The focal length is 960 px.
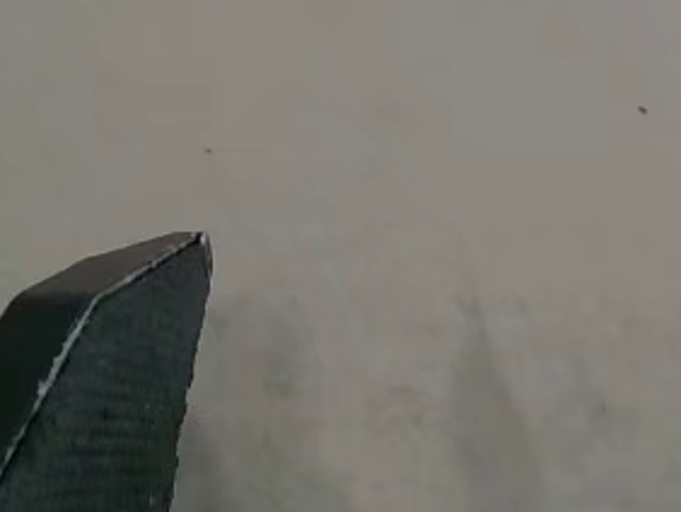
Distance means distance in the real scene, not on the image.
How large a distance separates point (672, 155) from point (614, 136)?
0.02 metres

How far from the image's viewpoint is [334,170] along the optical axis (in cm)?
26.5

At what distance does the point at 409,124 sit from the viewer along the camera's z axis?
0.954 feet

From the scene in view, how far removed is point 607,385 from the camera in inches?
9.09

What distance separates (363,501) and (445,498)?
17mm

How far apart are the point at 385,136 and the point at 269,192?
48 mm

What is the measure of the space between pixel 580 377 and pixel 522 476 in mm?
37

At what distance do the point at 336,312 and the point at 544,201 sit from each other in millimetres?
86

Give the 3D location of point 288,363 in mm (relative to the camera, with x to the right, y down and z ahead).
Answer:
(-11, 23, 212)

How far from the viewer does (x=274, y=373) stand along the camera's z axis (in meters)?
0.21

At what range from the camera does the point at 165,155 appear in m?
0.25

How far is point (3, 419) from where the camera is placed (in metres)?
0.07

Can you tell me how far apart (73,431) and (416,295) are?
0.554 feet

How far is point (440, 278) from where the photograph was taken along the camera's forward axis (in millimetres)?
244

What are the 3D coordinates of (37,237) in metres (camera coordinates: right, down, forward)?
(-0.067, -0.004, 0.220)

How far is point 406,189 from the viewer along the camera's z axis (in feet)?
0.88

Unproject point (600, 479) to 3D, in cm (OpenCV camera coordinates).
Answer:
(5.8, 5.0, 20.9)

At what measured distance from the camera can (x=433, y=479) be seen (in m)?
0.20
